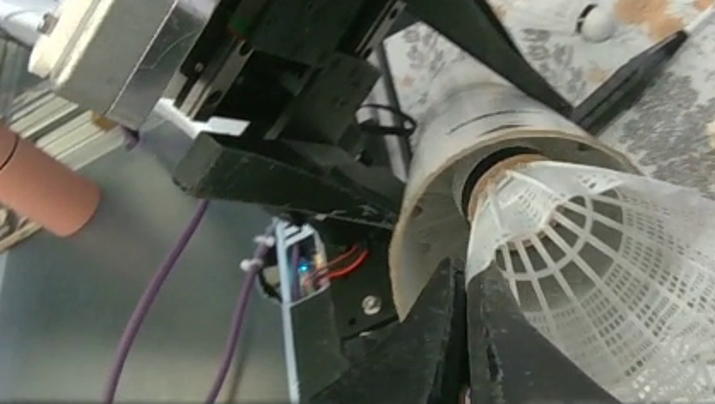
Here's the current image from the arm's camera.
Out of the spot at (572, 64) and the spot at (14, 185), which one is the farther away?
The spot at (14, 185)
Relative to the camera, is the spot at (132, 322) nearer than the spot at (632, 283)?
No
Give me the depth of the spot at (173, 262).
704 mm
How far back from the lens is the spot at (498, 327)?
101 mm
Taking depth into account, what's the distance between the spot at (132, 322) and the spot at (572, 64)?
447 mm
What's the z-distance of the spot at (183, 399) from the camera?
623 mm
